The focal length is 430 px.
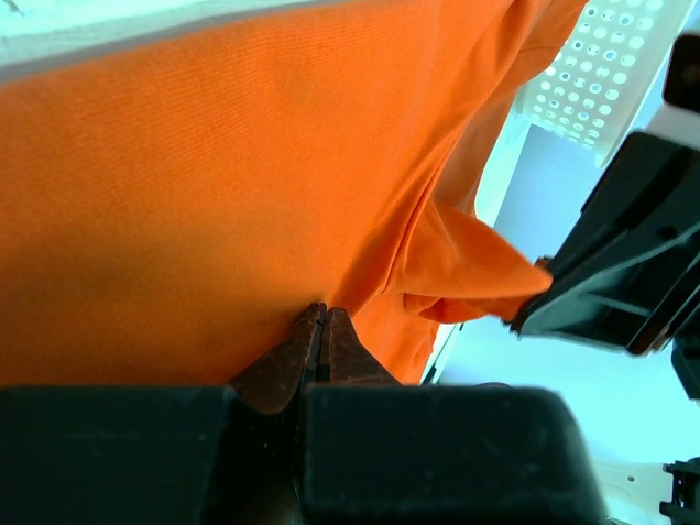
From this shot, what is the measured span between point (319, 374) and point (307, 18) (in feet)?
0.238

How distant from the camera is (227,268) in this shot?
0.297 feet

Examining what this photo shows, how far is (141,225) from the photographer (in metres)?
0.067

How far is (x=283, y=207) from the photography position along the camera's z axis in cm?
10.1

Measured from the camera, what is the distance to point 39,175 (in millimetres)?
51

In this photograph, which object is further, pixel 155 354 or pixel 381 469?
pixel 155 354

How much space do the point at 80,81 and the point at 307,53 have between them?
0.045m

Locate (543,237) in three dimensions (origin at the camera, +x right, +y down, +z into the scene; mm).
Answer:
(313, -41, 703)

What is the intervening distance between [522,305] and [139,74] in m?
0.178

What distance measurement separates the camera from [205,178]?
2.94 inches

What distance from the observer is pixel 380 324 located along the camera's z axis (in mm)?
219

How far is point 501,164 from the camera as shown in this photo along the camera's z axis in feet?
1.482

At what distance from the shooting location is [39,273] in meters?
0.056

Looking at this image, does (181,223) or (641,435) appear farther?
(641,435)

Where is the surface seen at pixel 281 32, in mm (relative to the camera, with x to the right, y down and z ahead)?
(-12, -41, 76)

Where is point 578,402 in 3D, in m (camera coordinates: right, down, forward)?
(0.429, 0.262, 0.808)

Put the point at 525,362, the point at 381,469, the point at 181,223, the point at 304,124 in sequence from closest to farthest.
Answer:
1. the point at 381,469
2. the point at 181,223
3. the point at 304,124
4. the point at 525,362

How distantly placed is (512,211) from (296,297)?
25.60 inches

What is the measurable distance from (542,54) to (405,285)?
0.527 feet

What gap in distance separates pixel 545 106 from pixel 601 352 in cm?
54.4

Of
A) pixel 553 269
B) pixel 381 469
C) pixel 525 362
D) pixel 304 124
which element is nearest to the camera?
pixel 381 469

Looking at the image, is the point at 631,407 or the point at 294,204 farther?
the point at 631,407

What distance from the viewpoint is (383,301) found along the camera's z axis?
209 mm
